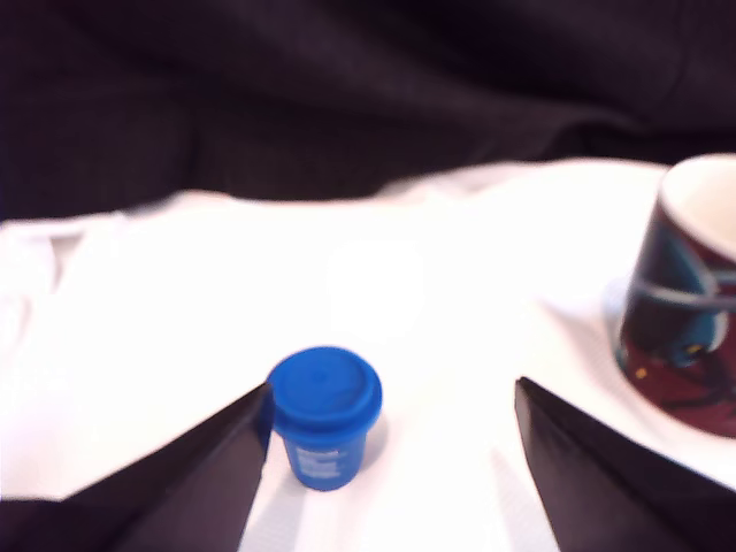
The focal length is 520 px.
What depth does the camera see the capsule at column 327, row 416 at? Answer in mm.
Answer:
approx. 131 mm
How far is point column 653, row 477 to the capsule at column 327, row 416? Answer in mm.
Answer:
approx. 74 mm
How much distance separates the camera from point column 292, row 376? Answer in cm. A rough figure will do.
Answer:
approx. 14 cm
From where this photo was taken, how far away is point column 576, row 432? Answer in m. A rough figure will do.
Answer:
approx. 0.10 m
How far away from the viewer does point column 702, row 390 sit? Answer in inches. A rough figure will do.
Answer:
approx. 7 in
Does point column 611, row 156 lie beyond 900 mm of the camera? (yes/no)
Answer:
no
